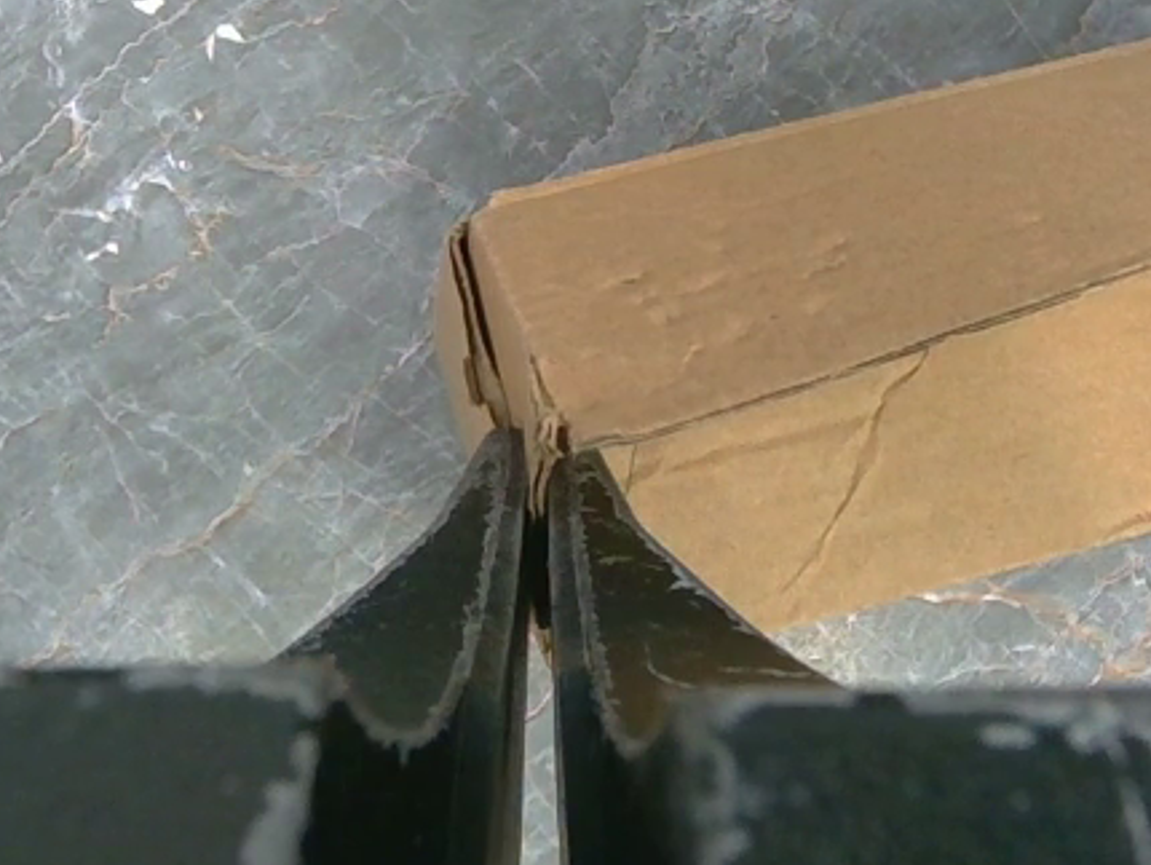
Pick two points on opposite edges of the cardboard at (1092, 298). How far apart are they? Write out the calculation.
True size ≈ 6.5 cm
Edges: (1038, 67), (1146, 528)
Size in the image = √((1146 − 1038)² + (528 − 67)²) = 473 px
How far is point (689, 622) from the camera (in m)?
0.086
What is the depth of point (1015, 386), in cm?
14.8
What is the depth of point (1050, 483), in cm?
15.3
